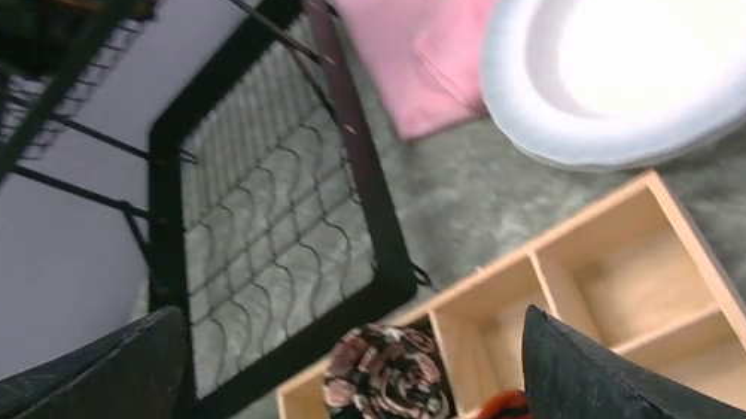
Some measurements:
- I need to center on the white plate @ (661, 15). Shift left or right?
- right
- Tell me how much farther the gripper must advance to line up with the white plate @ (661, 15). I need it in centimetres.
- 26.8 centimetres
